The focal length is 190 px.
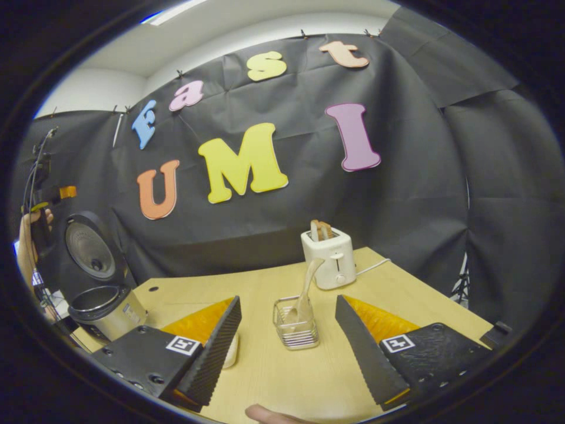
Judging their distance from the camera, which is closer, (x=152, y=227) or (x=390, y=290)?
(x=390, y=290)

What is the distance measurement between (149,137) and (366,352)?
1.179 meters

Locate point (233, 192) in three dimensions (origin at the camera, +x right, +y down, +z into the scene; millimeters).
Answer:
(-195, -93, 760)

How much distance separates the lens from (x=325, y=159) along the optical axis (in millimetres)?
691

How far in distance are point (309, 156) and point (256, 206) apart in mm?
298

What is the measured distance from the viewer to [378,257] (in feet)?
2.077

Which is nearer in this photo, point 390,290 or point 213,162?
point 390,290

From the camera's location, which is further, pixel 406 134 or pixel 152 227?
pixel 152 227

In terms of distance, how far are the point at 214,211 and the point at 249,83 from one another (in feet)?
2.238

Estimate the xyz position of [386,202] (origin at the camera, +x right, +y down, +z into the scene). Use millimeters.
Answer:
(402, -52, 675)

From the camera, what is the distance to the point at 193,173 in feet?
2.547

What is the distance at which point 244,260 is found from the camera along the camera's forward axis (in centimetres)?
78.0

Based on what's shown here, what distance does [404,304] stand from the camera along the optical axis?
340mm

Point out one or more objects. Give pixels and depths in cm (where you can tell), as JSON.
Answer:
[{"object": "rice cooker", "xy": [101, 310]}, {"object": "worktop", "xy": [428, 306], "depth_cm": 29.2}, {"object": "chopstick holder", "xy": [295, 327], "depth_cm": 27.4}, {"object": "wooden spoon", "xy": [308, 282]}, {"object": "pale container", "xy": [231, 351]}, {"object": "toaster", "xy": [329, 256]}]

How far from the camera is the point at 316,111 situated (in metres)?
0.675

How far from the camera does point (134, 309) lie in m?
0.336

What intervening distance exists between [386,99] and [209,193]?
87.3cm

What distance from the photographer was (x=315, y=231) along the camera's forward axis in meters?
0.593
